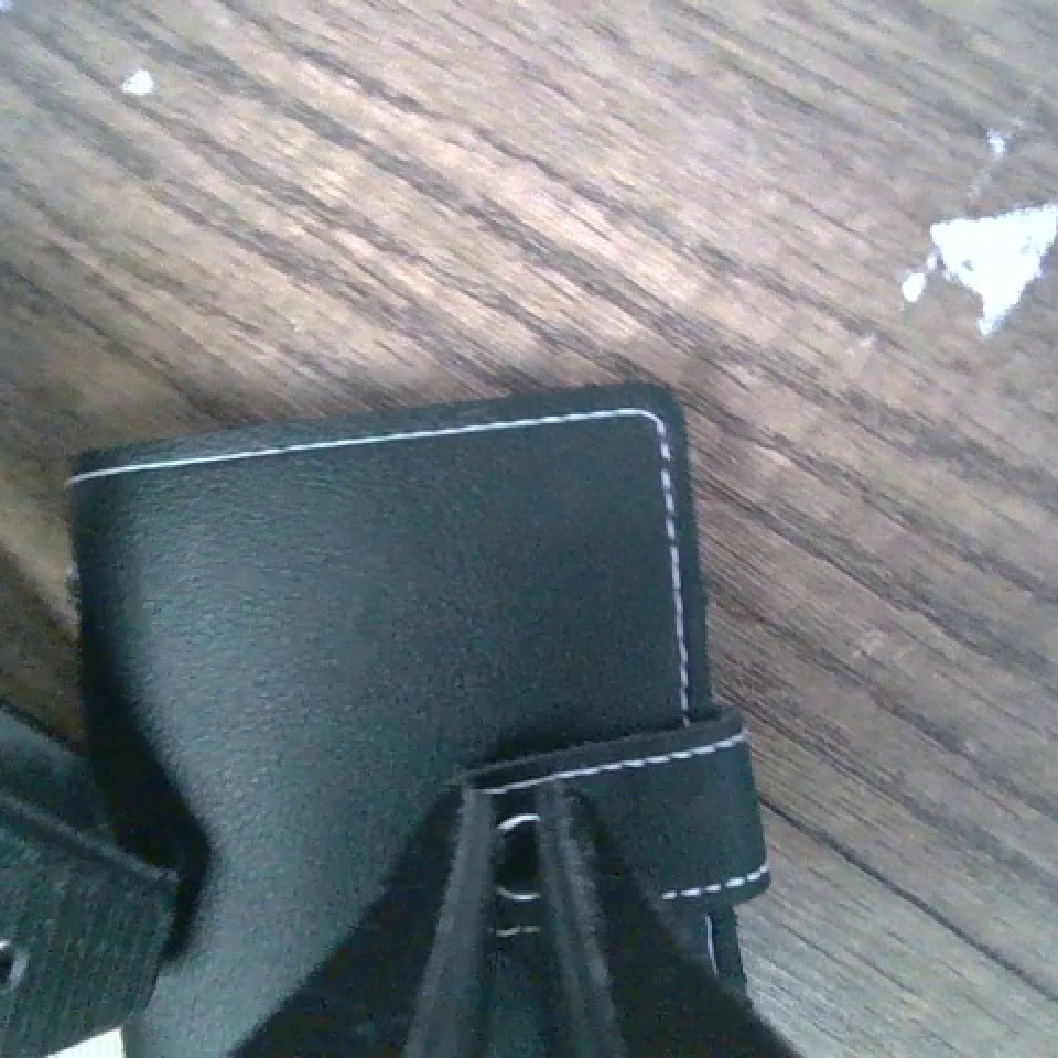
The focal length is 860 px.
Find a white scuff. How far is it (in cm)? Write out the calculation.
Location: (992, 254)
Edges: (995, 216), (1011, 312)
Apparent size = √((1011 - 995)² + (312 - 216)²) = 97 px
True size ≈ 1.3 cm
Depth = focal length × true size / apparent size = 860 × 1.3 / 97 = 11.5 cm
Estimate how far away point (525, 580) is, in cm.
9.8
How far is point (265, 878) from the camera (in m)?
0.102
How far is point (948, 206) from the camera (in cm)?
11.4
